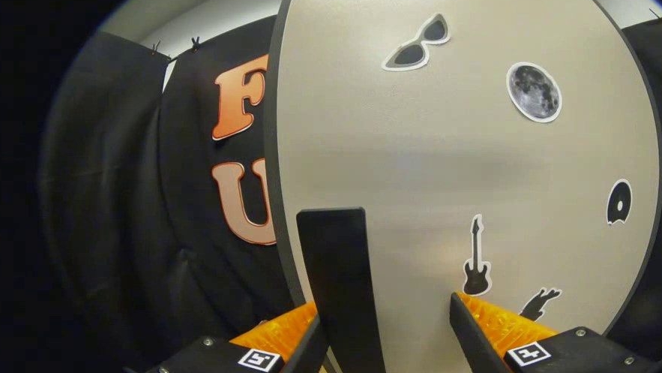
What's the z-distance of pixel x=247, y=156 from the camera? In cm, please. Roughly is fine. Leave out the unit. 72
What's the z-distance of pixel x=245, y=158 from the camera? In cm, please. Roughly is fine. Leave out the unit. 72
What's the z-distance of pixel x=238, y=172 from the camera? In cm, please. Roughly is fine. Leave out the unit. 73
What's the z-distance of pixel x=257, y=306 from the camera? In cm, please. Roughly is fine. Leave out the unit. 79
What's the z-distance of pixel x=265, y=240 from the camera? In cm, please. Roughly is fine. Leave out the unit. 72
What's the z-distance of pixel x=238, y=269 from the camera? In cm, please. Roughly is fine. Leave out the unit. 78
